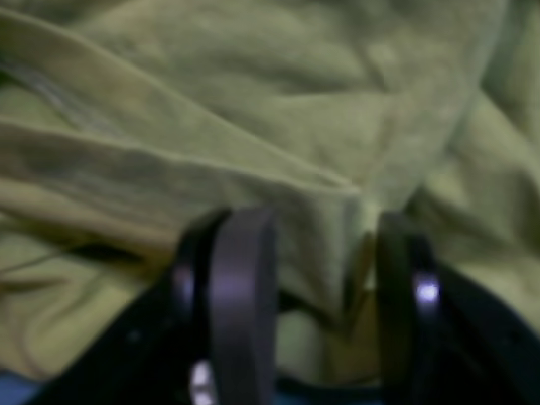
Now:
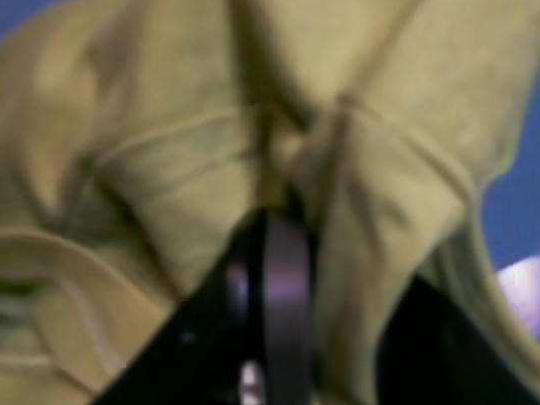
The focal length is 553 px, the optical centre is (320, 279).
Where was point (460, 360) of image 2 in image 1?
on the gripper
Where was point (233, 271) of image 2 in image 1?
on the gripper
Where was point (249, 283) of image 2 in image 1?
on the gripper
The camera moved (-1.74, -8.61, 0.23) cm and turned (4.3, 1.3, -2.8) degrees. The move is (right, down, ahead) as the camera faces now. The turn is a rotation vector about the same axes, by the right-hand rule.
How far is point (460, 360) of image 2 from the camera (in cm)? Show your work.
Match in image 1: it moves with the camera, so can't triangulate
Depth ≈ 7.6 cm
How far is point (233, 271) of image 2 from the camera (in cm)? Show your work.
Match in image 1: it moves with the camera, so can't triangulate
Depth ≈ 8.9 cm
